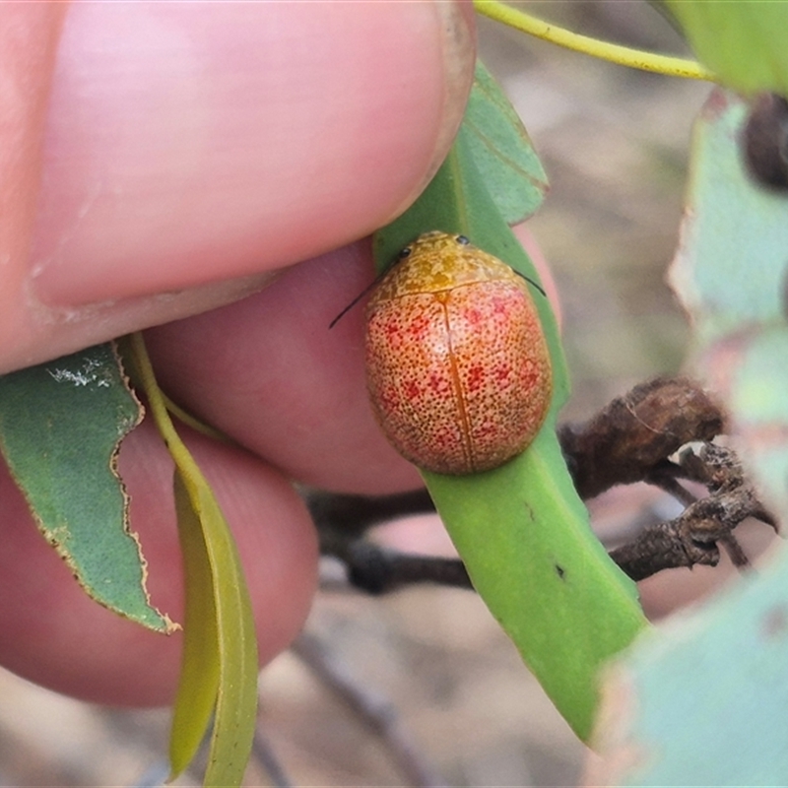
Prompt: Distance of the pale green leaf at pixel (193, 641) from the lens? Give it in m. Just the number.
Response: 0.059

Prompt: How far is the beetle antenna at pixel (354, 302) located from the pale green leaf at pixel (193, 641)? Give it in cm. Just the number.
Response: 1.7

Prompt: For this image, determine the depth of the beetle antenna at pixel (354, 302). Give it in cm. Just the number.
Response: 6.8

